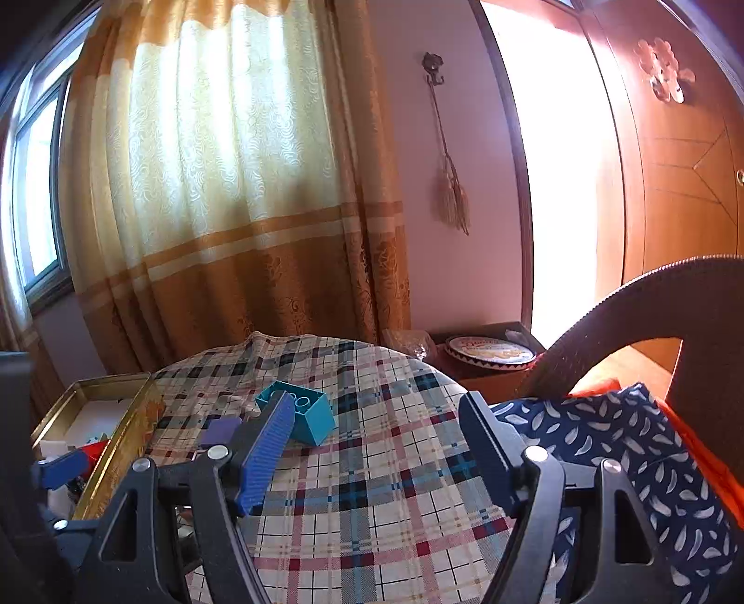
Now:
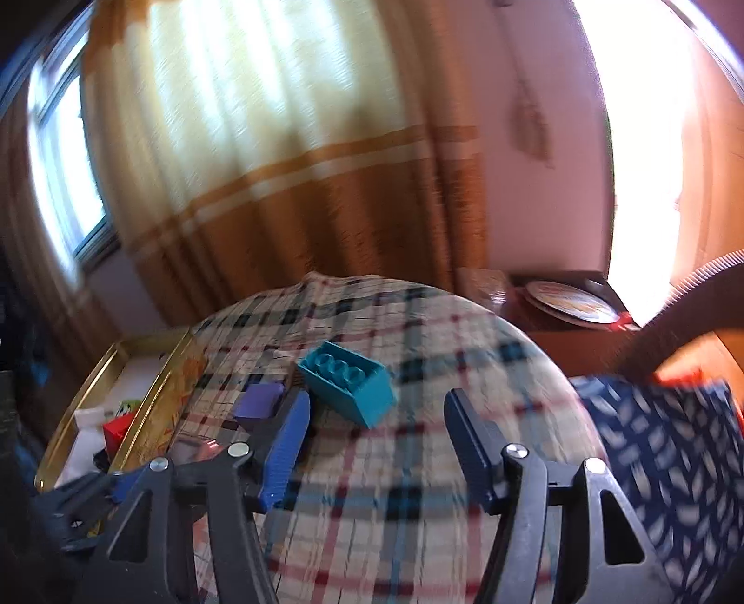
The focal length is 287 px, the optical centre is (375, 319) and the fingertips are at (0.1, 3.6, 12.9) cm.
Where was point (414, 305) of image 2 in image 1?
[346, 355]
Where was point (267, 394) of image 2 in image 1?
[229, 426]
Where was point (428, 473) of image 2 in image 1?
[369, 471]
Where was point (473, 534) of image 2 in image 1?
[413, 509]
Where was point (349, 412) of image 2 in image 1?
[300, 433]
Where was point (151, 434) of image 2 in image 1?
[120, 463]
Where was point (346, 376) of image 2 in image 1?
[298, 403]
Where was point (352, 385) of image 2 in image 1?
[304, 408]
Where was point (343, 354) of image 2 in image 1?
[293, 389]
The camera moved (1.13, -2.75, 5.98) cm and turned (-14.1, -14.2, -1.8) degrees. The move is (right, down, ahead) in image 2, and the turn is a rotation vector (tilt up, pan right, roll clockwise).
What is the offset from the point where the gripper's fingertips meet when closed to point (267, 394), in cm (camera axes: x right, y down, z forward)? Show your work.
Same point in image 1: (229, 426)
Lens distortion: too large to triangulate
Depth ≈ 22.3 cm
Right of the camera ≈ -9.1 cm
Down from the camera ≈ 6.3 cm
Offset = (right, down, depth) − fingertips = (-9.1, 6.3, 22.3) − (0.1, 3.6, 12.9) = (-9.2, 2.7, 9.4) cm
Between the fingers? no
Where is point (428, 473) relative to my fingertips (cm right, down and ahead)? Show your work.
Same point in image 1: (369, 471)
Lens distortion: noticeable, but triangulation still works here
Without the rotation = (369, 471) rotated by (14.1, 14.2, 1.8) degrees = (435, 392)
Shift in y = 392 − 473 = -81 px
Pixels from centre = 392 − 319 = 73 px
Depth = (focal length × move down − pixels from centre × move ahead) ÷ shift = (287 × (-2.75) − 73 × 5.98) ÷ (-81) = (-789.25 − 436.54) ÷ (-81) = -1225.79 ÷ (-81) = 15.1 cm
Right of the camera ≈ 3.2 cm
Down from the camera ≈ 9.1 cm
Offset = (right, down, depth) − fingertips = (3.2, 9.1, 15.1) − (0.1, 3.6, 12.9) = (3.1, 5.5, 2.2) cm
Between the fingers? no
